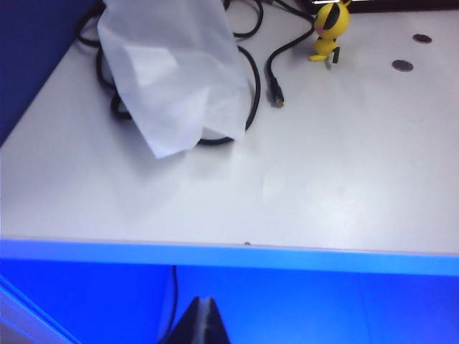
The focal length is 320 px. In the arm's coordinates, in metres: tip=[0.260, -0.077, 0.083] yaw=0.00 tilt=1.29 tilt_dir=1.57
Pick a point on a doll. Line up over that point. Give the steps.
Doll: at (332, 24)
Where the gripper would land: below the image
Gap right in the image ≈ 0.088 m
Gap up in the image ≈ 0.246 m
Image right, in the arm's axes = (cos(yaw), sin(yaw)) = (cos(0.00), sin(0.00)) = (1.000, 0.000)
Image up, in the arm's axes = (-sin(yaw), cos(yaw)) = (0.000, 1.000)
Move = gap right × image right + gap up × image up = 0.088 × (1.000, 0.000) + 0.246 × (0.000, 1.000) = (0.088, 0.246) m
Goal = tip + move = (0.260, -0.077) + (0.088, 0.246) = (0.348, 0.169) m
Length of the move = √(0.088² + 0.246²) = 0.261 m
Lined up before moving (within 0.02 m)? 0.261 ≥ 0.02, so no
